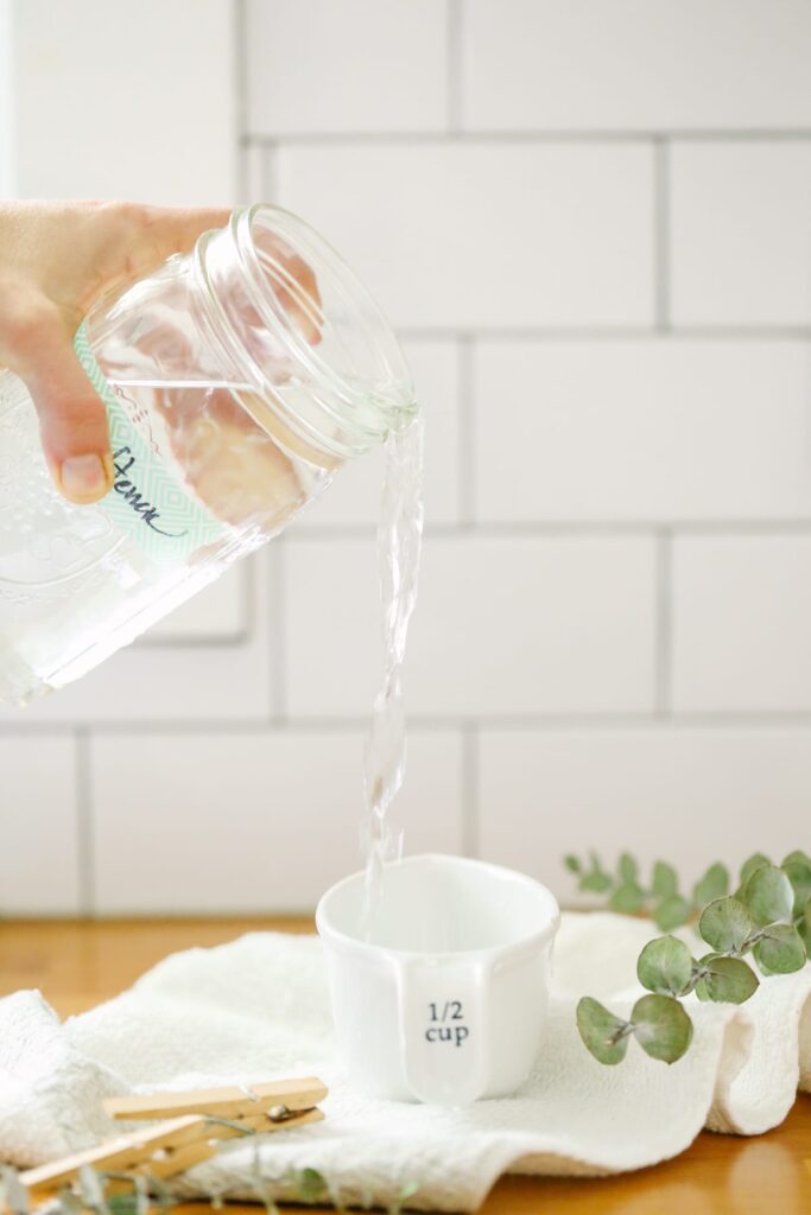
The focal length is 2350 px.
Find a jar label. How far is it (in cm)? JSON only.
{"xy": [146, 477], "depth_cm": 66.9}
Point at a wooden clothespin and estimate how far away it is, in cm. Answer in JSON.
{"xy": [188, 1128], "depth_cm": 65.5}
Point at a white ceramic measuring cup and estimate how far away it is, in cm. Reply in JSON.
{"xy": [441, 979], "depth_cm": 66.3}
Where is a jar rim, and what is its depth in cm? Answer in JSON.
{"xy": [358, 317], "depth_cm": 74.1}
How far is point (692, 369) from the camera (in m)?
1.006
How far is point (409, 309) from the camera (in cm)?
99.8
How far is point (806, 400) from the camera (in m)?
1.010
